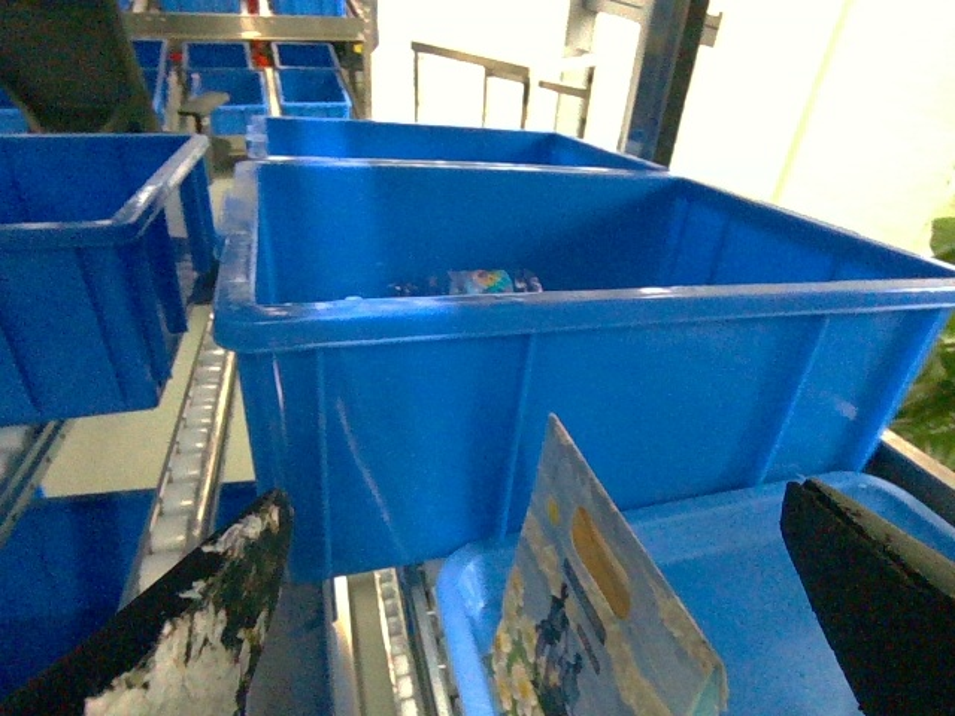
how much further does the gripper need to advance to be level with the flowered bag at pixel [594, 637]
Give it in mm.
63 mm
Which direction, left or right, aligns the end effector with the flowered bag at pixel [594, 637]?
Right
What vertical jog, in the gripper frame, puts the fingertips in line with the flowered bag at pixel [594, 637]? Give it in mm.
Down: 123 mm
